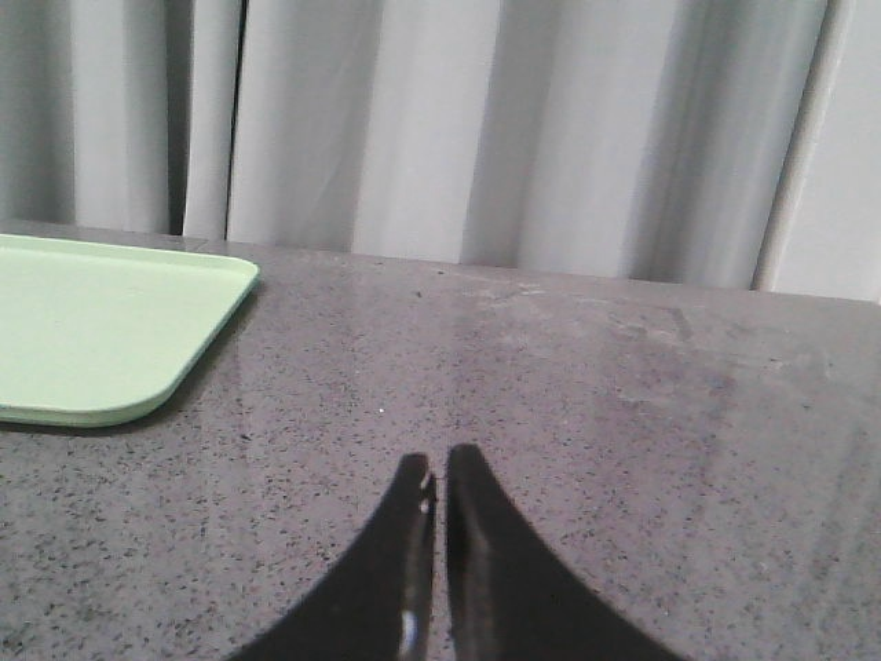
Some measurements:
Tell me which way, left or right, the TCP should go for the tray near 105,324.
Left, I think.
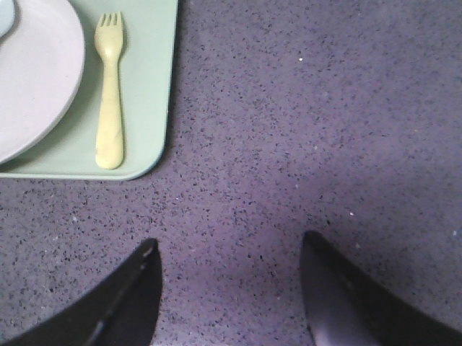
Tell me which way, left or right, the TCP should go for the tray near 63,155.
Left, I think.
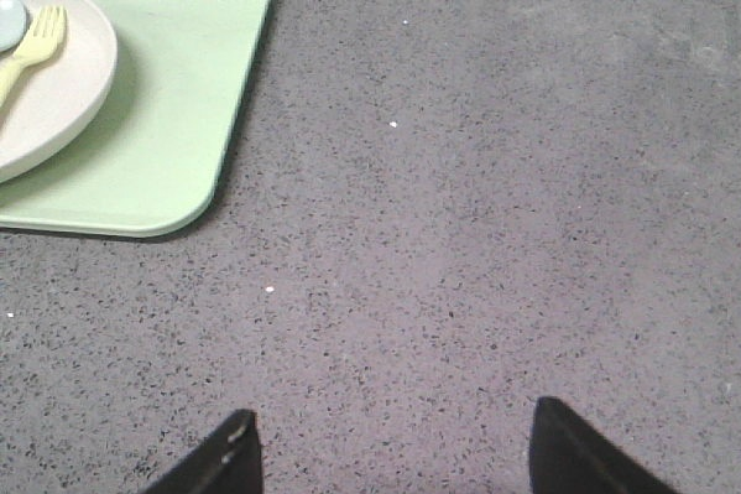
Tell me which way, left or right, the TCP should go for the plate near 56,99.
Left, I think.
